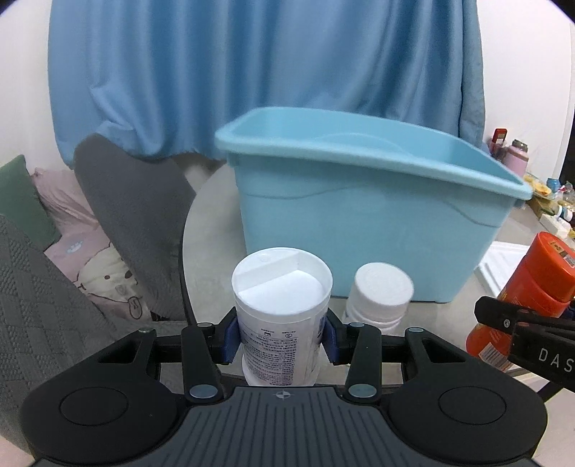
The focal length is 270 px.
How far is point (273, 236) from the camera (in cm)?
25.1
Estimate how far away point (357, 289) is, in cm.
18.8
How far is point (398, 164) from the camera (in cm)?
17.5
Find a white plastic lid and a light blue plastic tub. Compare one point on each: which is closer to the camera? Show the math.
White plastic lid: pixel (276, 284), depth ≈ 11.4 cm
Light blue plastic tub: pixel (354, 190), depth ≈ 20.6 cm
Compare the depths: 11.4 < 20.6
Answer: white plastic lid
